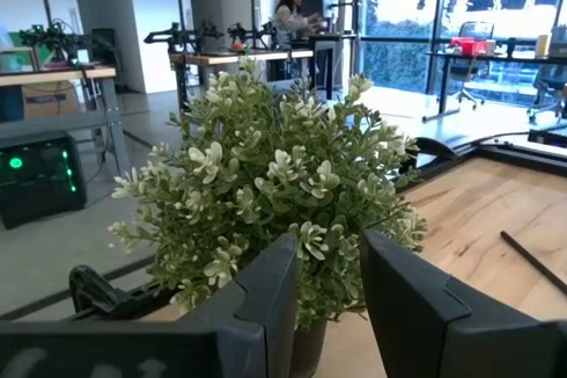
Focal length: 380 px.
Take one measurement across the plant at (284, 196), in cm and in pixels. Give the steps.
Real span ≈ 15.5 cm
Opposite edges: (178, 303), (370, 110)
Span in the image = √((370 − 178)² + (303 − 110)²) = 272 px
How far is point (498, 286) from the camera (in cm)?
38.2
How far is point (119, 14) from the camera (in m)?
5.209
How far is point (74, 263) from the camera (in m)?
1.895
